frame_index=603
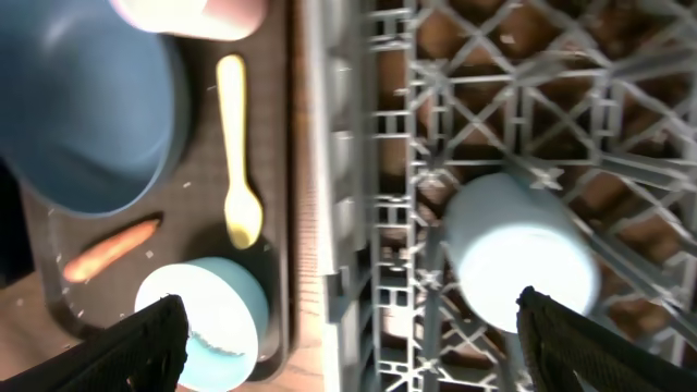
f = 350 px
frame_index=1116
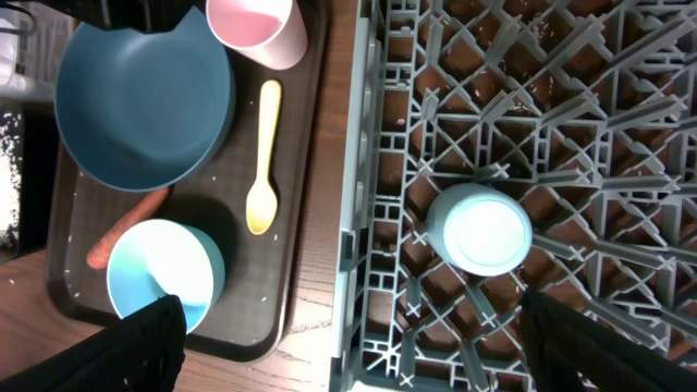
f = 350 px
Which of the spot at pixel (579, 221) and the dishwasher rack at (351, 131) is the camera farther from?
the spot at pixel (579, 221)

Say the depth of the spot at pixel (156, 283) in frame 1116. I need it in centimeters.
39.9cm

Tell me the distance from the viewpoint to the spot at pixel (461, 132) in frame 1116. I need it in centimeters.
33.5cm

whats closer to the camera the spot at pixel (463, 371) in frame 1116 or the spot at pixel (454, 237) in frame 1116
the spot at pixel (454, 237) in frame 1116

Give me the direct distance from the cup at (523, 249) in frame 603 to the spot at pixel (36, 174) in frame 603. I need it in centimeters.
39.8cm

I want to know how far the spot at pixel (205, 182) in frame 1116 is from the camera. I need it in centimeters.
39.0cm

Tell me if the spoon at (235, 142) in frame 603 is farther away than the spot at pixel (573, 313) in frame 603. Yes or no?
yes

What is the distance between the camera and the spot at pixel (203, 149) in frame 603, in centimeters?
31.2cm

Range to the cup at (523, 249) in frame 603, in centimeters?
15.6cm

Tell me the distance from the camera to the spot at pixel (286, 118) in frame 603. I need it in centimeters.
28.5cm

